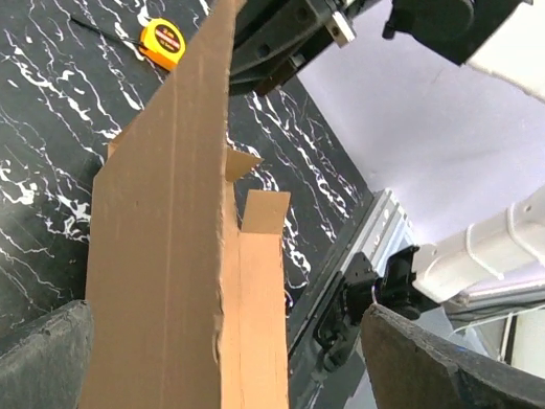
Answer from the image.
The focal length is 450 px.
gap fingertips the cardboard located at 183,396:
7.3 cm
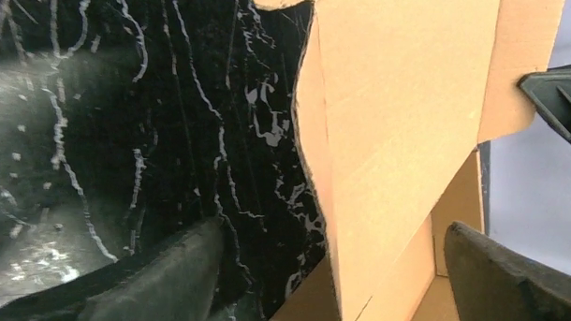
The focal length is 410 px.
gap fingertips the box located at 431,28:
12.9 cm
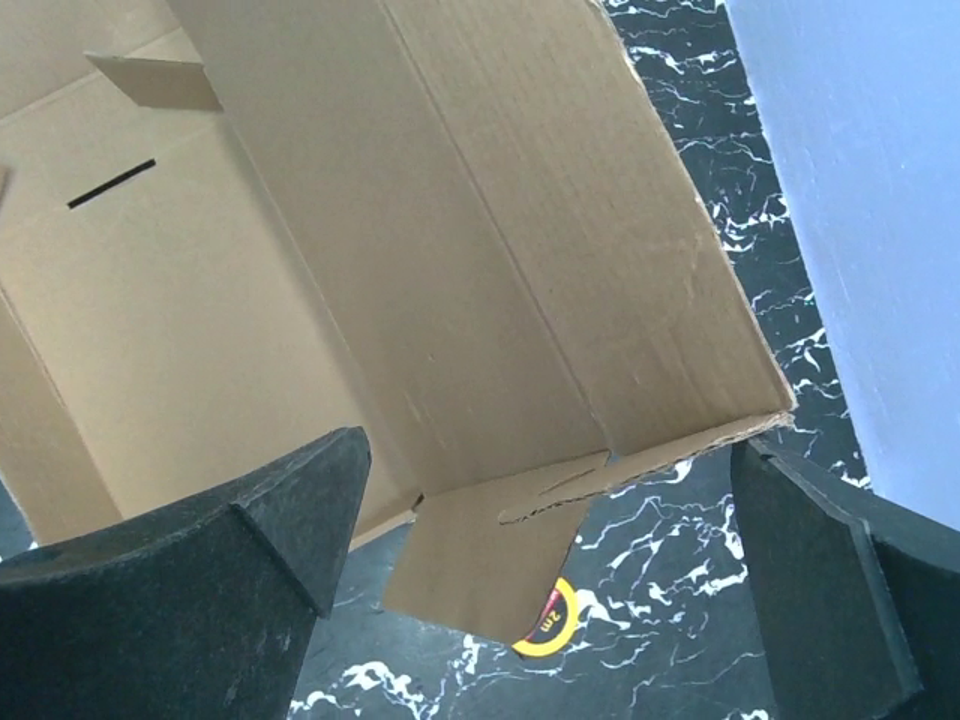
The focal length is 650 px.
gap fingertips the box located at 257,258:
34.2 cm
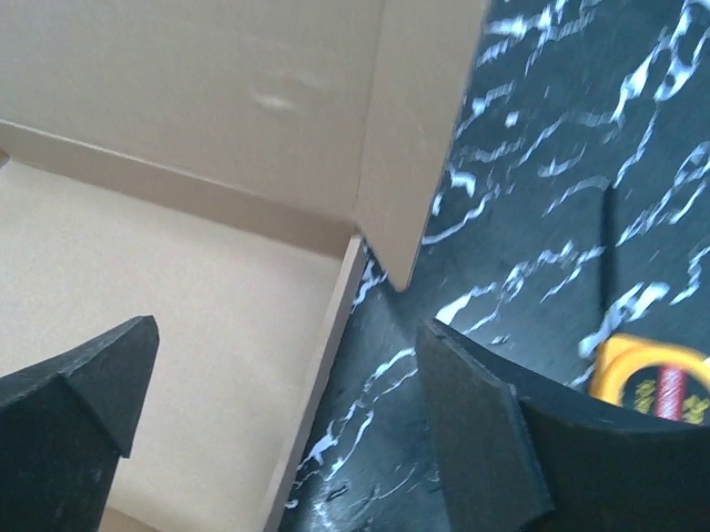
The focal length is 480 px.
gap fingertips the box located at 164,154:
13.9 cm
